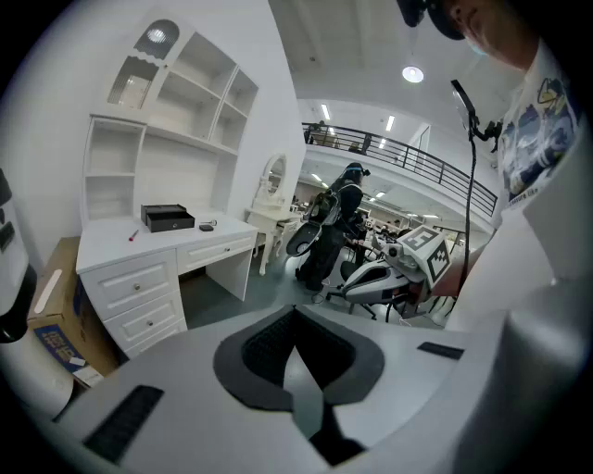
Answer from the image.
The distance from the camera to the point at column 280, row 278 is 74.7 in.
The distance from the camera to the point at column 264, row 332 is 2.7 in.
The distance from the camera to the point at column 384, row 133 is 134.2 in.
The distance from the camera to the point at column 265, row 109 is 47.8 in.
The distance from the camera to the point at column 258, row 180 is 66.2 in.
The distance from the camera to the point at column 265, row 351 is 2.7 in.
